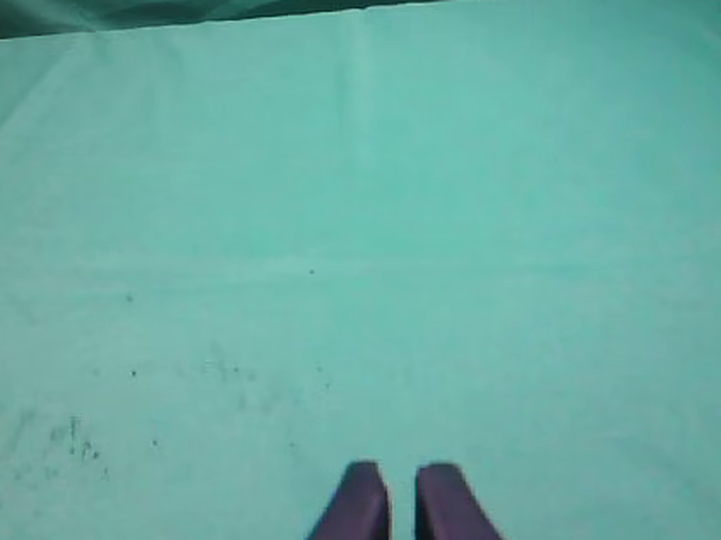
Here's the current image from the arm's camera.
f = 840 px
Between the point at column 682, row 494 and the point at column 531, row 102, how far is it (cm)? 28.9 cm
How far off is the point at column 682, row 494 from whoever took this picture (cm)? 26.8 cm
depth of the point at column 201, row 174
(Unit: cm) 48.2 cm
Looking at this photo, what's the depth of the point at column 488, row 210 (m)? 0.415 m
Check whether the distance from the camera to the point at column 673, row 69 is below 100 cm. Yes
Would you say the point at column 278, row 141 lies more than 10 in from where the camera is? Yes
